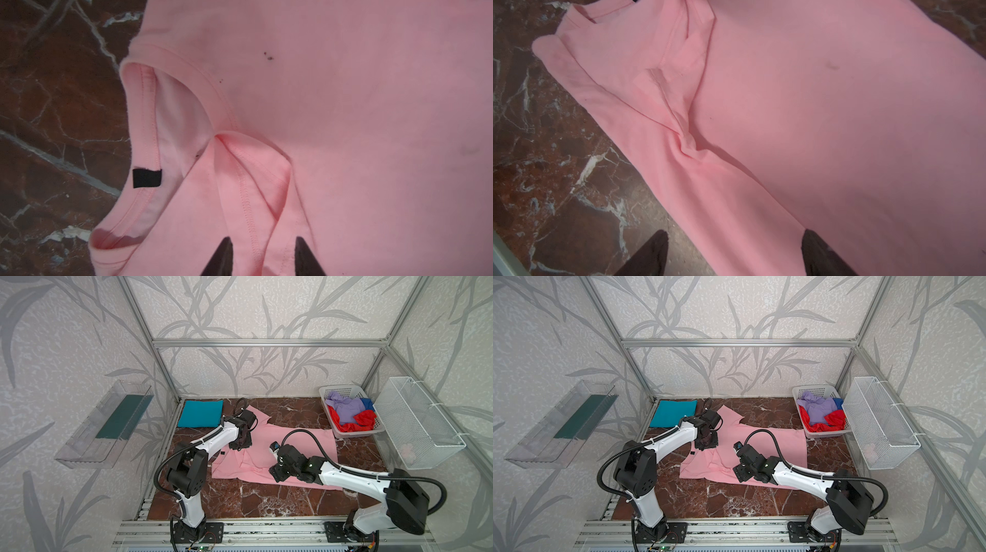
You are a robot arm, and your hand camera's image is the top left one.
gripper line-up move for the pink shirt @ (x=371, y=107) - 9 centimeters right and 5 centimeters up
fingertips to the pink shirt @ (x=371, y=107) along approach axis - 8 centimeters
